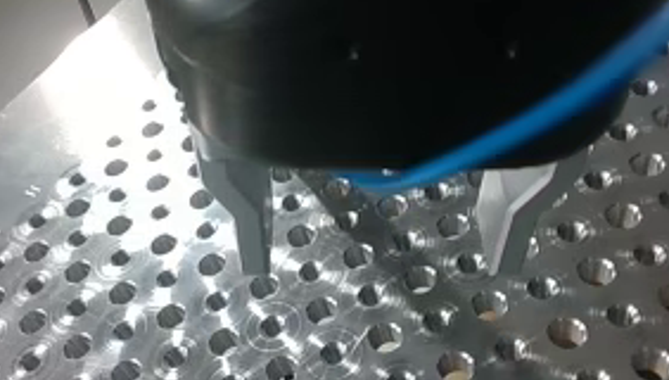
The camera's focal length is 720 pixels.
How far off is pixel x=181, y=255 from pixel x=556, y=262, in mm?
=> 110
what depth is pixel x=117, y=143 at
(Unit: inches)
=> 10.4
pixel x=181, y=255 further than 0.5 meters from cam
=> no
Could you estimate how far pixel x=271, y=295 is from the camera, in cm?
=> 20.4
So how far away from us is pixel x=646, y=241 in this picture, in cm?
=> 18.9
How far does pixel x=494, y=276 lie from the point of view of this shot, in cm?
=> 19.1
